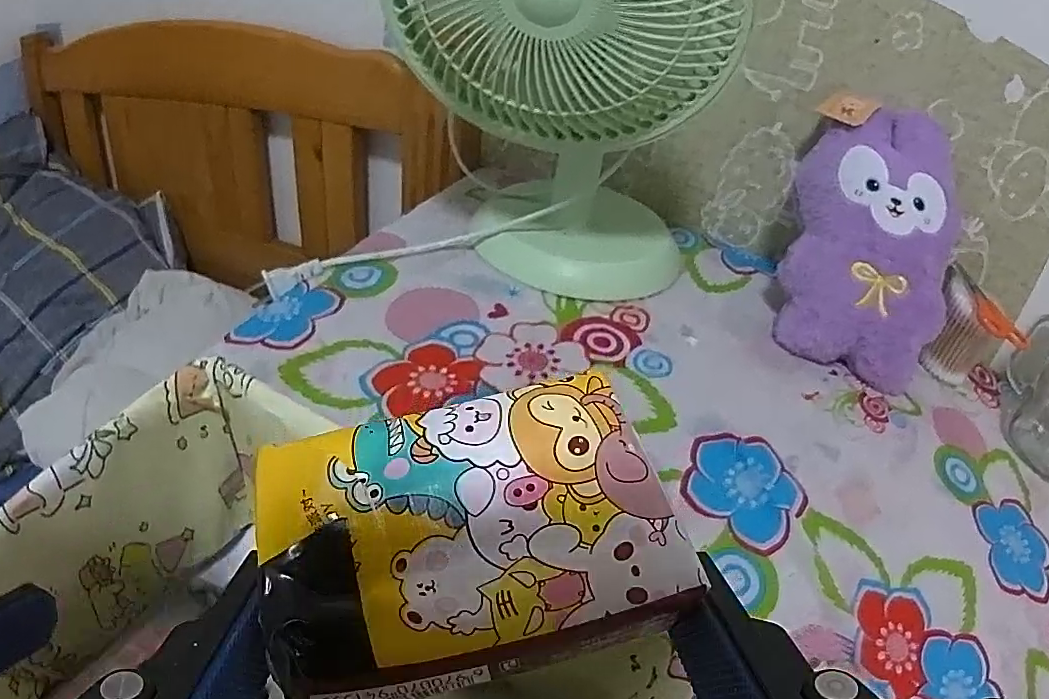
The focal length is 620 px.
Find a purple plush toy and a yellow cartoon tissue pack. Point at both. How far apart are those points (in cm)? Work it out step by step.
Purple plush toy: at (863, 273), depth ≈ 36.2 cm
Yellow cartoon tissue pack: at (513, 535), depth ≈ 10.0 cm
Offset across the image ≈ 28.5 cm
Depth offset = 36.2 − 10.0 = 26.2 cm
Distance = √(offset across the image² + depth offset²) = √(28.5² + 26.2²) = 38.7 cm
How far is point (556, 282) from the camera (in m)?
0.43
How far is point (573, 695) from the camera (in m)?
0.19
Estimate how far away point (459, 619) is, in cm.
9.3
